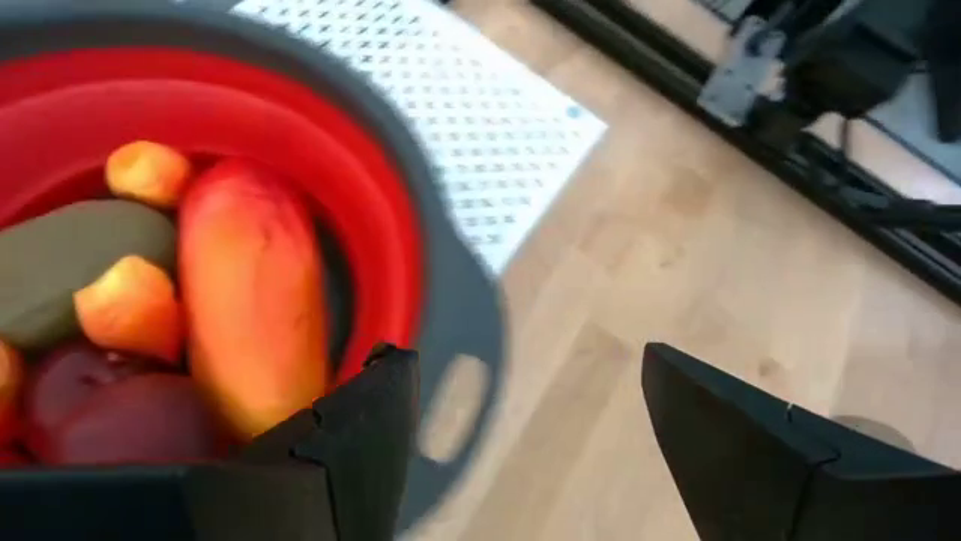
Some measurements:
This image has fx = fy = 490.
After releasing the dark red ball seen at (86,411), which way in the camera image should the wrist move to get to the elongated red-orange fruit seen at (253,293), right or left?
Right

Suppose another picture is butted against this photo's left edge. Is the elongated red-orange fruit seen at (253,293) nearer that shared border than the opposite edge?
Yes

If the image were flipped top to bottom before planning, on which side, right or left, would the dark red ball seen at (86,411) appear?
Left

If the robot collected items in top-down order as shown in the photo, which of the dark red ball seen at (86,411) or the elongated red-orange fruit seen at (253,293) would be collected earlier?
The elongated red-orange fruit

